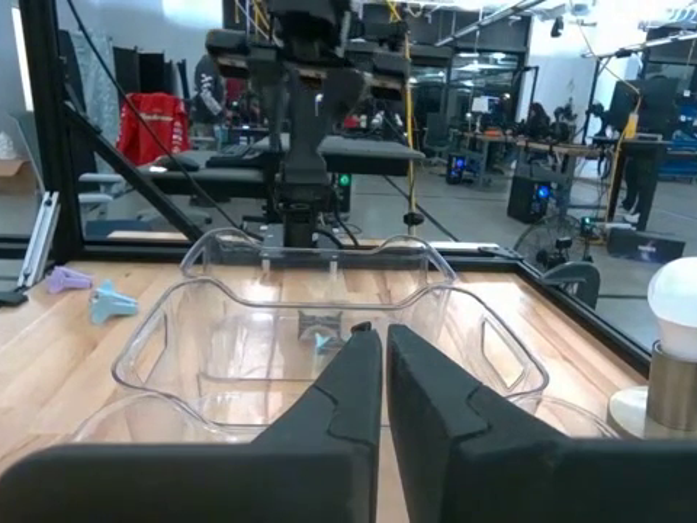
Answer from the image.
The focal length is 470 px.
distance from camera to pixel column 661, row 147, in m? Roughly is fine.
3.43 m
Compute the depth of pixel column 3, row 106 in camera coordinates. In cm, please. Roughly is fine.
362 cm
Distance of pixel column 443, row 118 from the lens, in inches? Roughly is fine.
191 in
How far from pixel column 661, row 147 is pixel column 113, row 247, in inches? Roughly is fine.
152 in
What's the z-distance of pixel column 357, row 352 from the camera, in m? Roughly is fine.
0.09 m
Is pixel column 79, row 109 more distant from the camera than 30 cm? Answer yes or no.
yes
